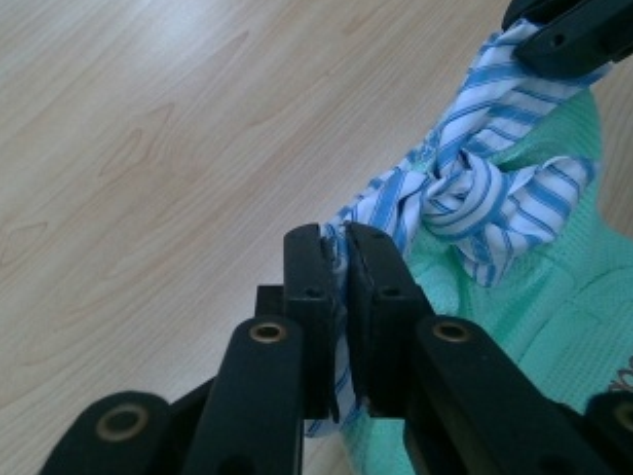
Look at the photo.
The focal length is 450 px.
the knot @ (457,196) camera distance (inches) ... 5.5
distance the surface at (547,95) to the knot @ (457,196) (inches) ... 1.7
the surface at (469,299) depth value (inches) ... 8.0
additional distance the surface at (294,17) beyond the surface at (389,327) (inches) ... 8.3
